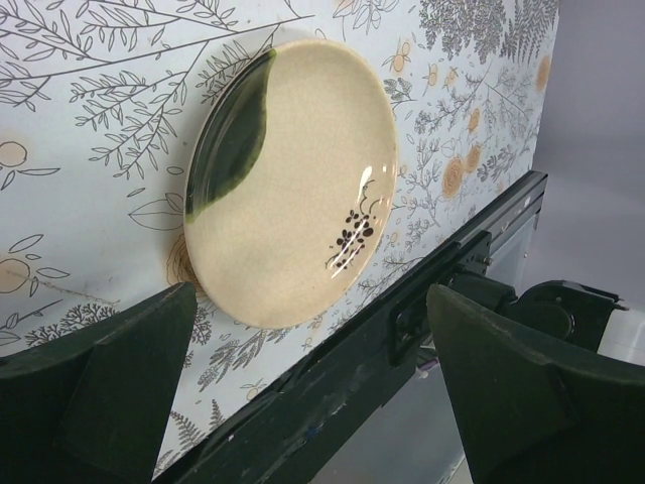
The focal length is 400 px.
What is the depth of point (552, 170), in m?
0.57
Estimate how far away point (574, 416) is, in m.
0.07
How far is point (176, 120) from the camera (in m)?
0.16
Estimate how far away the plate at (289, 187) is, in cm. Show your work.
Physical span ≈ 14.4 cm
Opposite edges: (259, 327), (322, 40)
Apparent span = √((322 − 259)² + (327 − 40)²) = 294 px
Depth = focal length × physical span ÷ apparent span = 400 × 14.4 ÷ 294 = 19.6 cm
